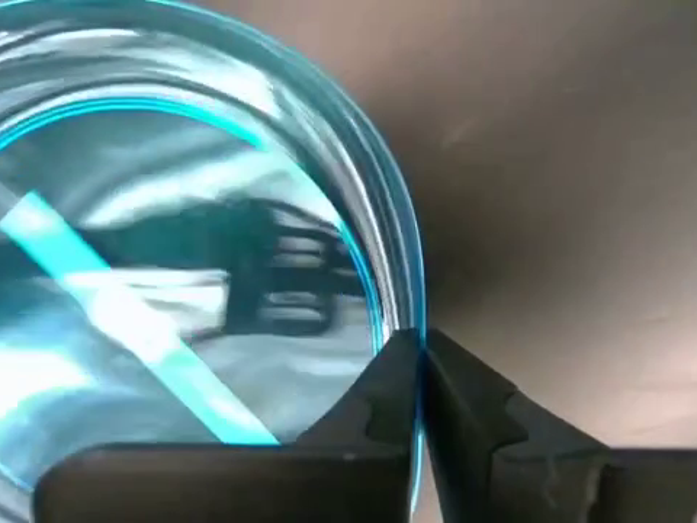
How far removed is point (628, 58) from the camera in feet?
0.36

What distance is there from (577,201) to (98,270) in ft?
0.42

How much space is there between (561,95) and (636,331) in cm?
6.9

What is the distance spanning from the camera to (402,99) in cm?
11.3

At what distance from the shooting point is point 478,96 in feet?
0.37

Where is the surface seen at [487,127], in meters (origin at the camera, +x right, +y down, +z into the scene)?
(0.034, -0.033, 0.115)

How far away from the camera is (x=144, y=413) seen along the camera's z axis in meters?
0.13

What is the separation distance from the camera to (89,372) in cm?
13.3

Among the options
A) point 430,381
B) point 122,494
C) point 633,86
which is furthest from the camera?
point 633,86

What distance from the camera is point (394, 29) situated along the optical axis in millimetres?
109

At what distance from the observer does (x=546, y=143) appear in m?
0.12

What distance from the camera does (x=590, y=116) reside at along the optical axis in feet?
0.38

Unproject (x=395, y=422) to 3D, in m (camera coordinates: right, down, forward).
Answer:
(0.006, 0.022, 0.063)

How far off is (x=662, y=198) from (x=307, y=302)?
3.87 inches

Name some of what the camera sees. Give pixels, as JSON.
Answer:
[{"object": "small translucent cyan plate", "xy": [121, 262]}]

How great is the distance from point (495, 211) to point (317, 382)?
68 millimetres

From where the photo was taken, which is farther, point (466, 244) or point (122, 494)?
point (466, 244)

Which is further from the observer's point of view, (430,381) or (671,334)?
(671,334)
